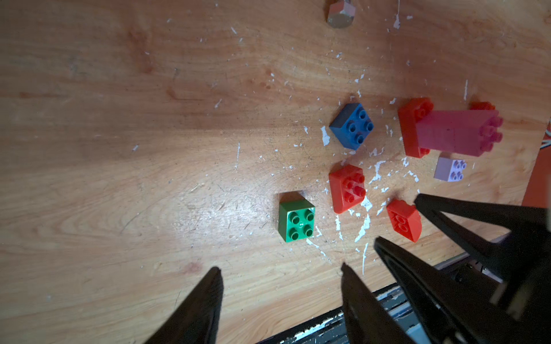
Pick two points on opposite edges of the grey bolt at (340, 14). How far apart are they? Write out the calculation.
Actual span ≈ 2.2 cm
Opposite edges: (328, 14), (355, 14)
Span in pixels = 355 - 328 = 27 px
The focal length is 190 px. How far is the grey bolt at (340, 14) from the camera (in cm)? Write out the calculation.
Distance = focal length · actual span / span in pixels = 190 · 2.2 / 27 = 15.5 cm
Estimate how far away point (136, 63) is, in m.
0.129
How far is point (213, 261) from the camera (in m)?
0.182
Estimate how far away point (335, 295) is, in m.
0.267
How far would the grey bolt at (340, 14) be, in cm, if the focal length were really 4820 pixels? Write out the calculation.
Distance = focal length · actual span / span in pixels = 4820 · 2.2 / 27 = 392.7 cm
